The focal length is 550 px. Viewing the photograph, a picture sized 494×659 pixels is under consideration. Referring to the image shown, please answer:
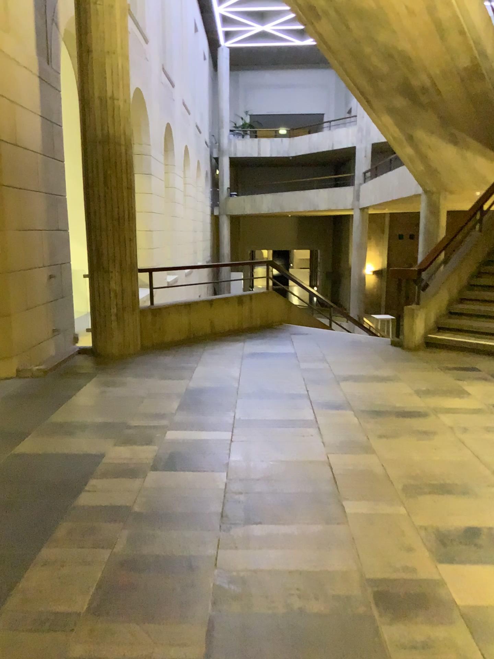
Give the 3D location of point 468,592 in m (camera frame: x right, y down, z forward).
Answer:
(0.85, 1.03, 2.09)

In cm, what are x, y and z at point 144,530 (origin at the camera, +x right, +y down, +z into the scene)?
(-47, 95, 250)

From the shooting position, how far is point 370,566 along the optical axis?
87.9 inches

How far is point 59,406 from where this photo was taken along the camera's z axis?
4242mm

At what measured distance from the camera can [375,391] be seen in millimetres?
4602

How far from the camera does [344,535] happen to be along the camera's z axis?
96.9 inches

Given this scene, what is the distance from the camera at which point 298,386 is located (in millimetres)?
4770

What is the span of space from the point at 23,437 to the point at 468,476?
276 cm

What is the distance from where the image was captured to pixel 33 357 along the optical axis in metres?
4.97

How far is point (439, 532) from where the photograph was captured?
2484 mm

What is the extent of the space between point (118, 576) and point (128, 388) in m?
2.65

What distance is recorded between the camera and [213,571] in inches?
87.0

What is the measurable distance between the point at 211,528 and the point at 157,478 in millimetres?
589

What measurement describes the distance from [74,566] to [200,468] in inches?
40.6

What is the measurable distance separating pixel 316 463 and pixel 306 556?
36.8 inches

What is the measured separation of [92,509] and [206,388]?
213 cm

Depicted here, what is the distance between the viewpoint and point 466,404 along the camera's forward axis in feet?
14.1

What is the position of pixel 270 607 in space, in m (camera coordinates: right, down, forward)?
(0.09, 1.04, 2.00)
